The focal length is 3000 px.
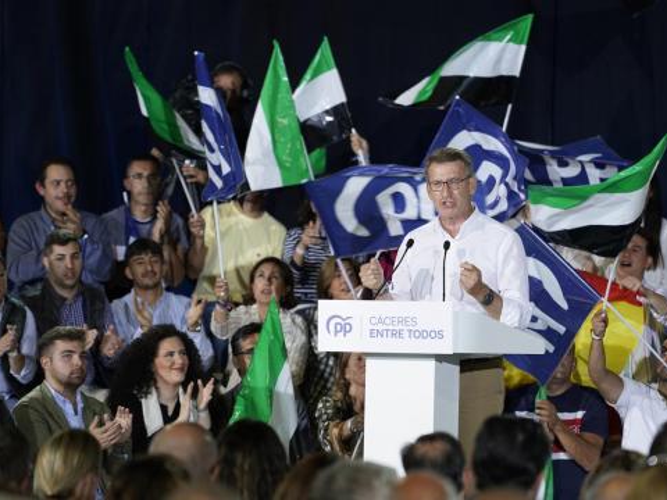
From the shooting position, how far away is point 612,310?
592 inches

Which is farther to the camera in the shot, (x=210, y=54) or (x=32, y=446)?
(x=210, y=54)

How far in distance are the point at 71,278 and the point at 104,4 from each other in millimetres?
4260

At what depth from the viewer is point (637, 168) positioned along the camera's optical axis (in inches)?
571

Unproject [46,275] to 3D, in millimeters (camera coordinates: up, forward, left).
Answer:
(-141, 16464, 1571)

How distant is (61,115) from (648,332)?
5.52 meters

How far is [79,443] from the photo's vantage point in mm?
9363

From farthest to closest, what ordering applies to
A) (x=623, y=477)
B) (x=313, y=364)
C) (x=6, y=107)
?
1. (x=6, y=107)
2. (x=313, y=364)
3. (x=623, y=477)

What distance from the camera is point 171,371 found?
48.3 ft

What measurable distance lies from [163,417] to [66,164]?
3098 millimetres

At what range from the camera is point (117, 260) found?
17.8 meters

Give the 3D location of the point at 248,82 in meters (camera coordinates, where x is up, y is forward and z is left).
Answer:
(1.05, 18.78, 0.53)

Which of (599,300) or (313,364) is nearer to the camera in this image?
(599,300)

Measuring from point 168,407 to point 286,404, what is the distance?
59 centimetres

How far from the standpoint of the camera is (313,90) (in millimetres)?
17837

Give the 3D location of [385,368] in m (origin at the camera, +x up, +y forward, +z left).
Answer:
(-0.43, 10.80, -0.19)

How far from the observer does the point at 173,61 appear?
20.1 meters

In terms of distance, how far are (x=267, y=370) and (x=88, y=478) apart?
5413mm

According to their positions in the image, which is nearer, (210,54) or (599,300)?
(599,300)

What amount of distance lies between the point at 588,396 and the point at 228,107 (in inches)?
191

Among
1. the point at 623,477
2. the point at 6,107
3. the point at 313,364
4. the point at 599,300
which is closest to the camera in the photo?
the point at 623,477

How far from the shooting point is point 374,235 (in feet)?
50.6

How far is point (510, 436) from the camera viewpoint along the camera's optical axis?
8752 millimetres
